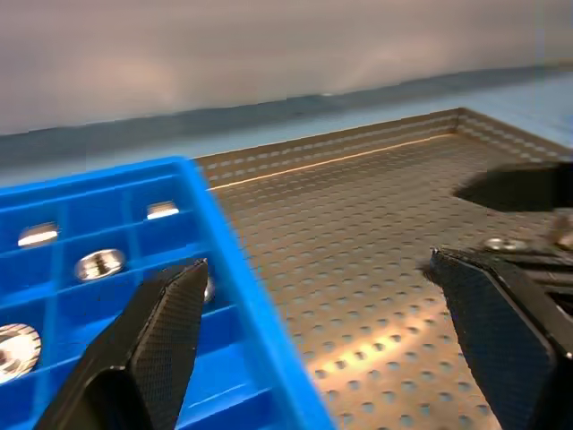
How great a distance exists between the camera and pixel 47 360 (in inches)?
8.18

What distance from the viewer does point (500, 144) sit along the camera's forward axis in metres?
0.522

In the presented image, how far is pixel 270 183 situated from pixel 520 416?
411 mm

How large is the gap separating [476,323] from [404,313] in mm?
229

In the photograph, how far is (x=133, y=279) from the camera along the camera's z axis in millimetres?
257

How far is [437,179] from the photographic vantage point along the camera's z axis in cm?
47.0

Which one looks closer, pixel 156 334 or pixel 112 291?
pixel 156 334

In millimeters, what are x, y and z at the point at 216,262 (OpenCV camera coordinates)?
(-55, 35, 269)

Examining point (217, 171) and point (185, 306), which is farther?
point (217, 171)

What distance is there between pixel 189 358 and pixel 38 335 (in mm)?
211

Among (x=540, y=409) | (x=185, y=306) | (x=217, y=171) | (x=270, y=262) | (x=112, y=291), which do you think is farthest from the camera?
(x=217, y=171)

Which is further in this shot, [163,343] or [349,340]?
[349,340]

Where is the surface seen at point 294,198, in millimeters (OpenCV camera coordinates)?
(7, -22, 438)

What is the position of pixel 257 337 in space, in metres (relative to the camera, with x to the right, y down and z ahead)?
(-0.018, 0.070, 0.206)

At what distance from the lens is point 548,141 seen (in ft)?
1.522

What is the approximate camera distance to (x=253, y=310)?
212 mm

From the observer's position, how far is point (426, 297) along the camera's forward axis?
12.21 inches

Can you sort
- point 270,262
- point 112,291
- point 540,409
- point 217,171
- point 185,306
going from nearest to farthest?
1. point 540,409
2. point 185,306
3. point 112,291
4. point 270,262
5. point 217,171

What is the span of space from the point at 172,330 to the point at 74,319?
220 mm

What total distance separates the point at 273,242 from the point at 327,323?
11.2 centimetres

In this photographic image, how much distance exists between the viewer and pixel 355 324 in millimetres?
289

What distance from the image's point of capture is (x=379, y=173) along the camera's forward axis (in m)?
0.485

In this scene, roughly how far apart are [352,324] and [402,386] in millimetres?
58
